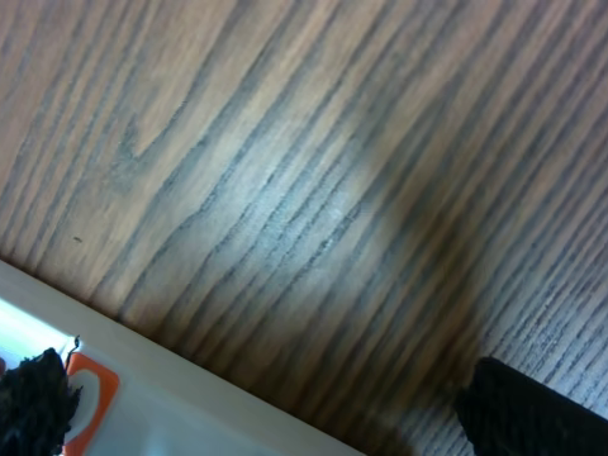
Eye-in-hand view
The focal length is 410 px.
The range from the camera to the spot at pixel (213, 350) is 5 in.
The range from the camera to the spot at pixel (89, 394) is 4 in.
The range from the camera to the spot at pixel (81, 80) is 5 in.
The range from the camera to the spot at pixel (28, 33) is 5 in.
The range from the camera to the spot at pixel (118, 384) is 4 in.
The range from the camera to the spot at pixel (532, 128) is 4 in.
